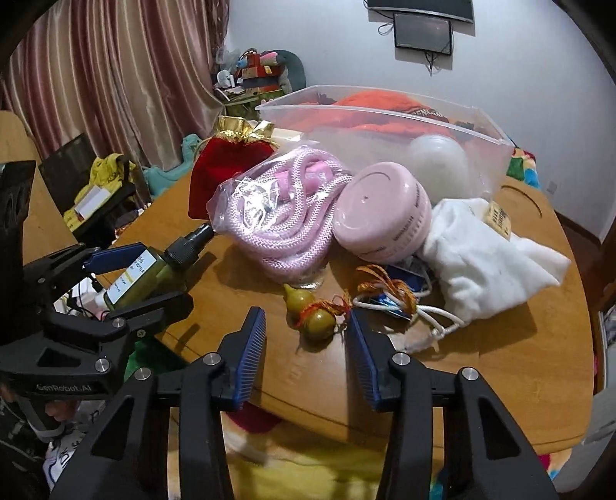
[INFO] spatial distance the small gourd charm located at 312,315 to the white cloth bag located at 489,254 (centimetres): 10.1
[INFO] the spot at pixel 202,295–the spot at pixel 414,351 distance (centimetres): 14.1
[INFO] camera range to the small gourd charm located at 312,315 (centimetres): 12.2
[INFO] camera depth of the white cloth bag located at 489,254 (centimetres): 9.6
